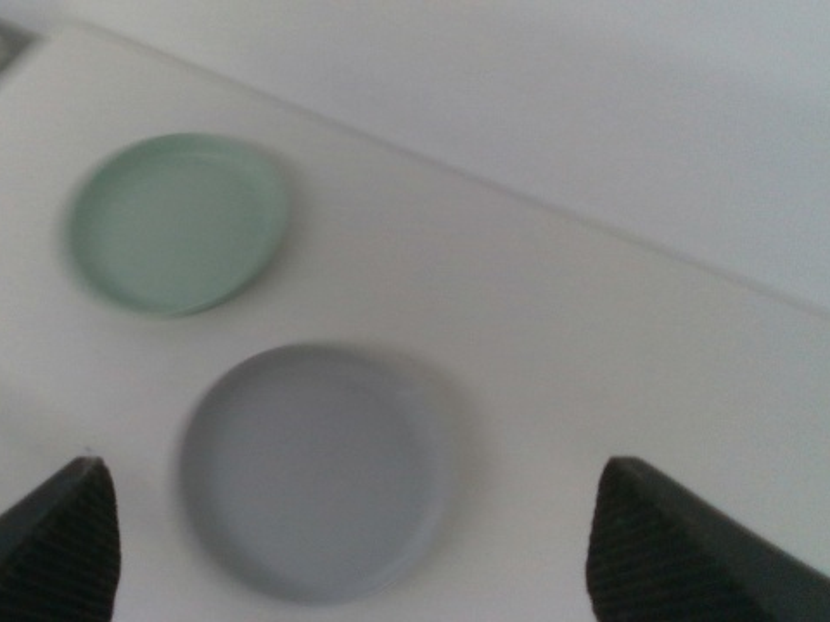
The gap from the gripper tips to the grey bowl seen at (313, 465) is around 414 millimeters.
